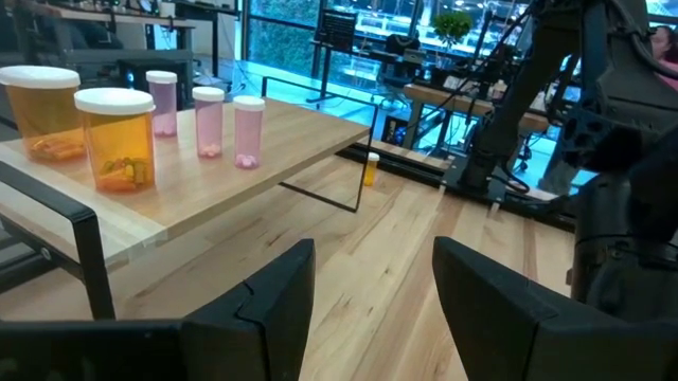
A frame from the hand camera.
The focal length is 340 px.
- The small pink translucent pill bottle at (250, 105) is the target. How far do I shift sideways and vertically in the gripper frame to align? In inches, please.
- Left: 3.5 in; up: 1.1 in
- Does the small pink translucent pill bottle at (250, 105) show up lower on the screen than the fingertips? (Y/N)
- N
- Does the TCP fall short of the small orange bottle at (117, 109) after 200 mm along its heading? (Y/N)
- N
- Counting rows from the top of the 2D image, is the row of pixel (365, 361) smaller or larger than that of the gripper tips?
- Larger
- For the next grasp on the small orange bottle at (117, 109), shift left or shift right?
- Left
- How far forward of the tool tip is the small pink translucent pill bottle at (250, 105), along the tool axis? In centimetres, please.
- 20.3 cm
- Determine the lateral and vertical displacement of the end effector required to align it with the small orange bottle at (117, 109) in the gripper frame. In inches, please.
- Left: 6.1 in; up: 1.3 in
